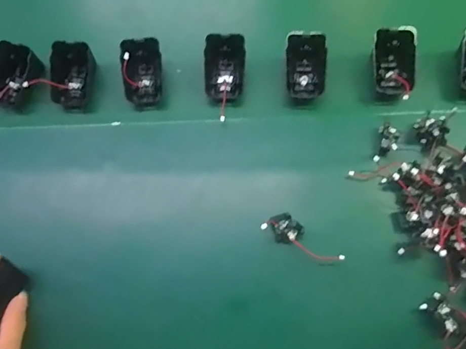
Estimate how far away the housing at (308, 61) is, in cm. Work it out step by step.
Edges: (306, 32), (306, 99)
Physical span ≈ 7.4 cm
Span in pixels = 99 − 32 = 67 px
Focal length ≈ 410 px
Distance from the camera = focal length × physical span ÷ span in pixels = 410 × 7.4 ÷ 67 = 45.3 cm
